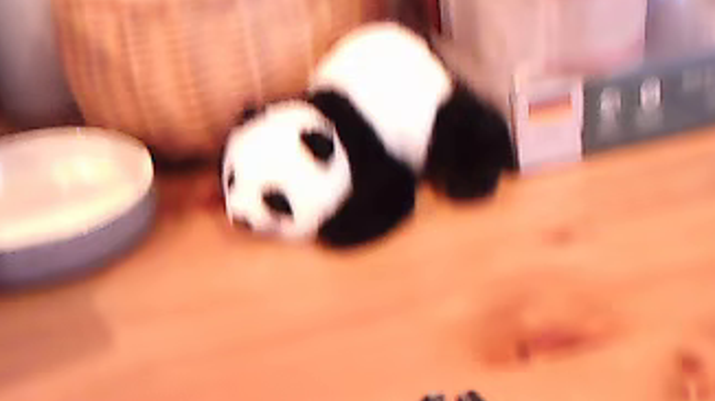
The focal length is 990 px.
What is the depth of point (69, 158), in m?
0.578
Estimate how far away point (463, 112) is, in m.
0.553
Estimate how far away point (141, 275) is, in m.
0.510
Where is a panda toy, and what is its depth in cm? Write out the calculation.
Location: (325, 165)
Opposite edges: (267, 233), (460, 82)
Span in pixels = √((460 − 267)² + (233 − 82)²) = 245 px
Actual span ≈ 14.0 cm
Depth = focal length × actual span / span in pixels = 990 × 14.0 / 245 = 56.6 cm
